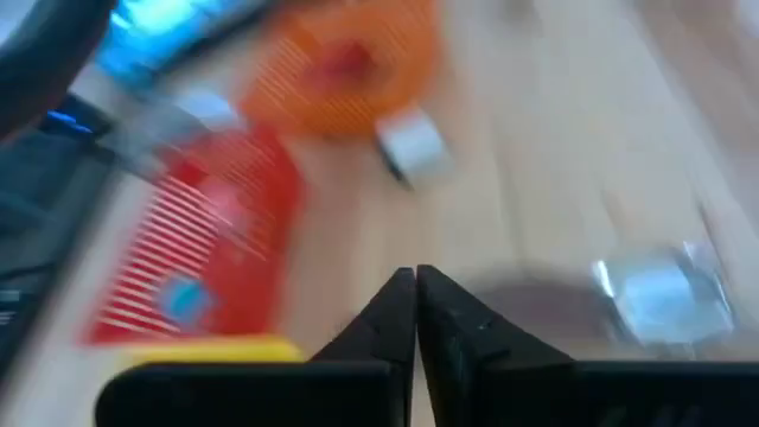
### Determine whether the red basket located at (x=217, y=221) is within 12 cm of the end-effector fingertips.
no

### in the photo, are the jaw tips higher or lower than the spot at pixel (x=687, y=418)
higher

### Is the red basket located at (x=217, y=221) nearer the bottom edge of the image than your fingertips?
no

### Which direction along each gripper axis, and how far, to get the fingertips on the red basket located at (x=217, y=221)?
left: 12.6 cm, down: 3.9 cm and forward: 15.4 cm

